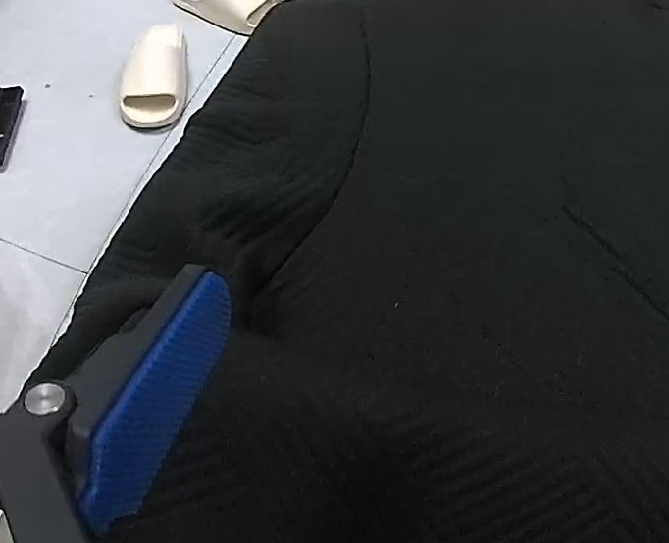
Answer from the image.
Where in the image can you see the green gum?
Green gum not visible
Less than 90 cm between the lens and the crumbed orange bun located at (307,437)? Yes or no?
Not in view
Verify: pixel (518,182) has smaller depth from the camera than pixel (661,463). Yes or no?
No
